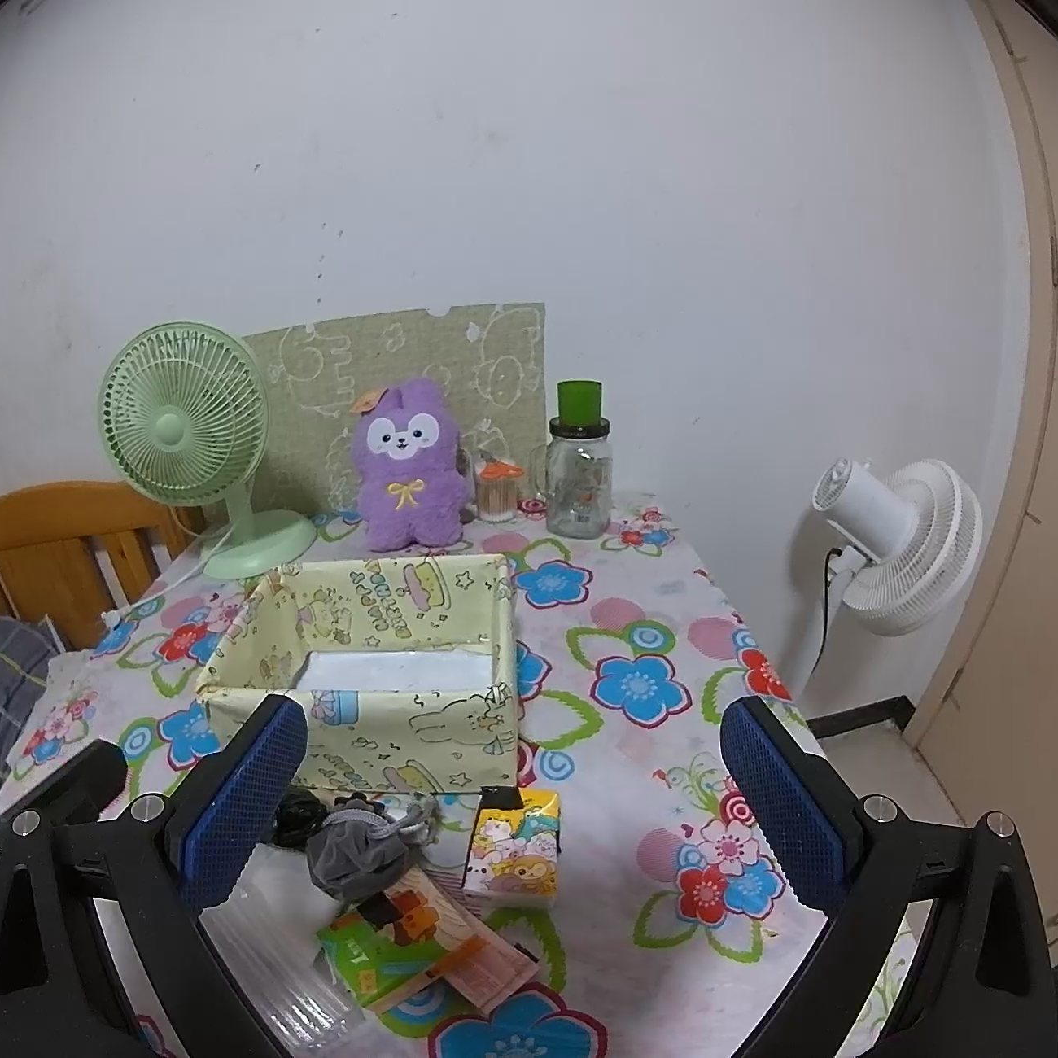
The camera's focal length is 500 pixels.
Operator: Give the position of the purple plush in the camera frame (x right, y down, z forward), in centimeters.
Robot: (-13.0, -13.9, 58.8)
